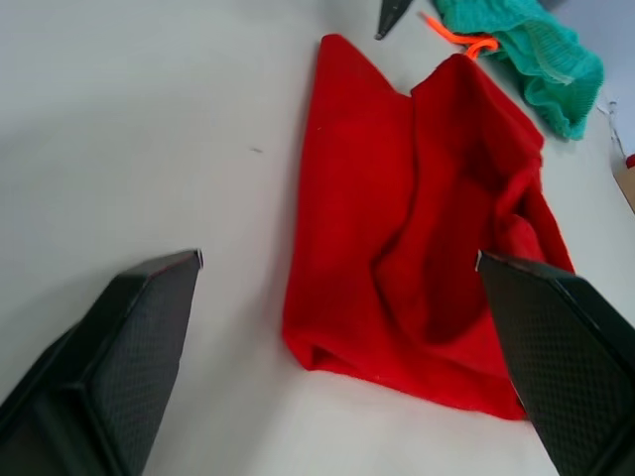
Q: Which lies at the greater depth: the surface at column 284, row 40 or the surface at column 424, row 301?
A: The surface at column 284, row 40 is more distant.
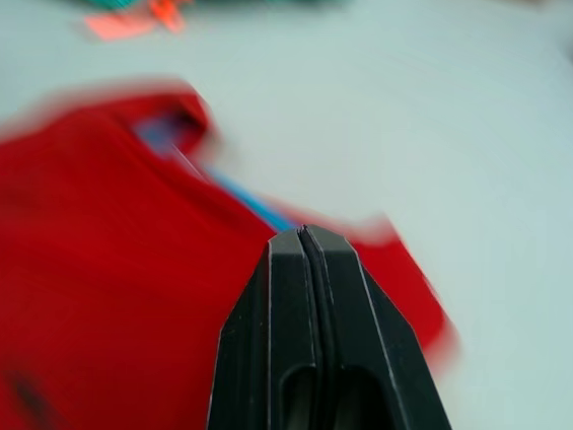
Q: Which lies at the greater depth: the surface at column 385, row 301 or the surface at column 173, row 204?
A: The surface at column 173, row 204 is more distant.
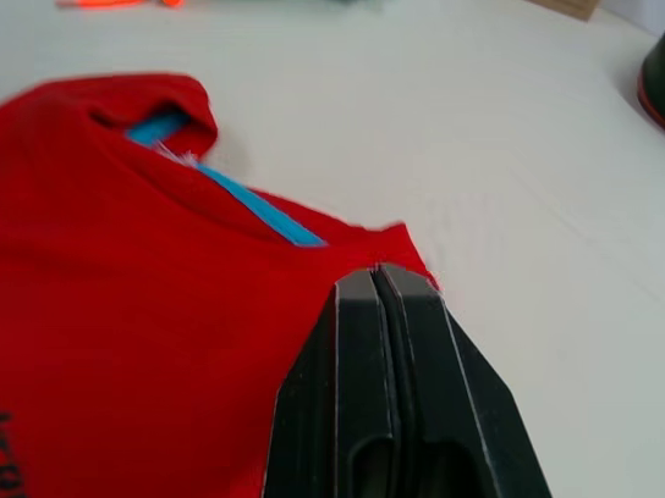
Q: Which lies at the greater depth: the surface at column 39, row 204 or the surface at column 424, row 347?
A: The surface at column 39, row 204 is more distant.
